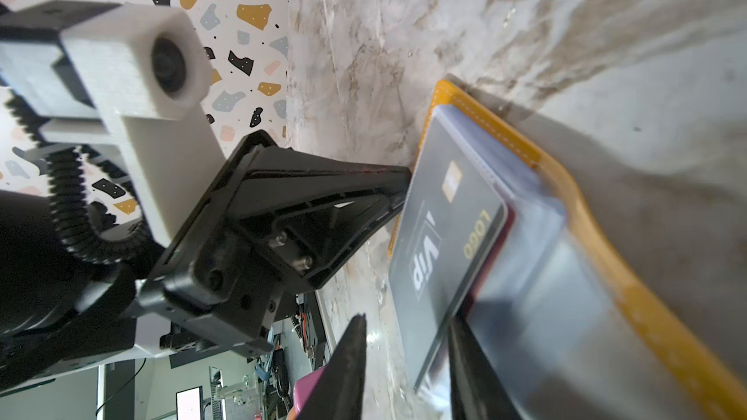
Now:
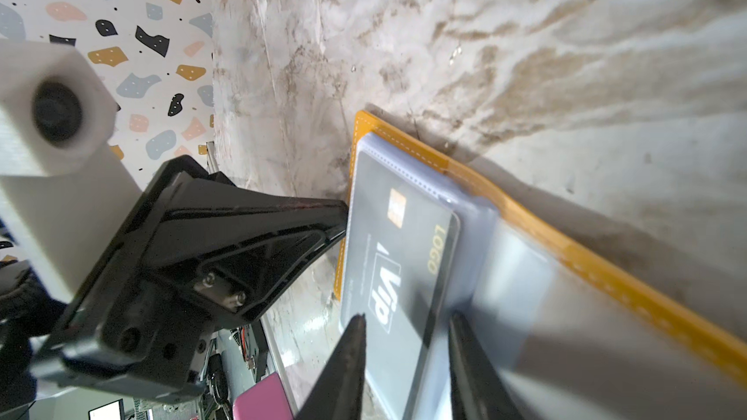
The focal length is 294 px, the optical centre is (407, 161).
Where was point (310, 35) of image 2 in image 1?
[371, 32]
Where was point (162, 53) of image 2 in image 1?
[248, 72]
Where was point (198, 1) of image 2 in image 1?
[277, 26]
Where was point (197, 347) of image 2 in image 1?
[268, 306]
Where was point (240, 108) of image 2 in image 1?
[308, 114]
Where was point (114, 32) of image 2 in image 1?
[212, 56]
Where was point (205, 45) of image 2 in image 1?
[281, 64]
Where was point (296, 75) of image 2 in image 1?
[357, 72]
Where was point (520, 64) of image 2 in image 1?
[577, 9]
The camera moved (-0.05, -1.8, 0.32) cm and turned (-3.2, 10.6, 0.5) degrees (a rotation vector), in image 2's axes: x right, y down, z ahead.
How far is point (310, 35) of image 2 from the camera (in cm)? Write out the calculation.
Match in image 1: (371, 32)
Lens distortion: small, but non-square pixels can throw off triangulation
Depth ~ 17.6 cm
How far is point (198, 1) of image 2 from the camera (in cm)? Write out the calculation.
Match in image 1: (277, 26)
Lens distortion: small, but non-square pixels can throw off triangulation
Depth ~ 46.2 cm
